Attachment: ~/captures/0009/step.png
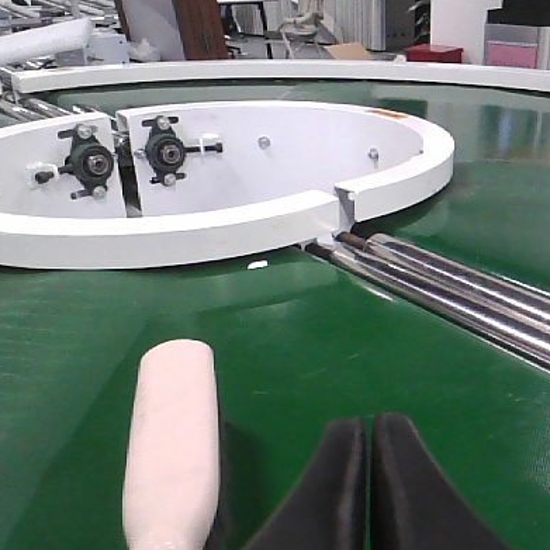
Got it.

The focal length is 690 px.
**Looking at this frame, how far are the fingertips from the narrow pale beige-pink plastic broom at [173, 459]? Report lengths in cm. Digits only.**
18.6

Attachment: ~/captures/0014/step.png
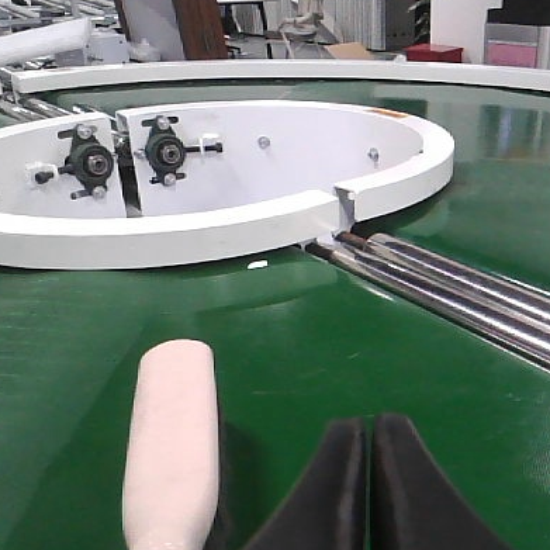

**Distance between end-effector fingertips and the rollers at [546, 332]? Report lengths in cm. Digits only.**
39.6

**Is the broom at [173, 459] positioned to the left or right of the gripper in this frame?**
left

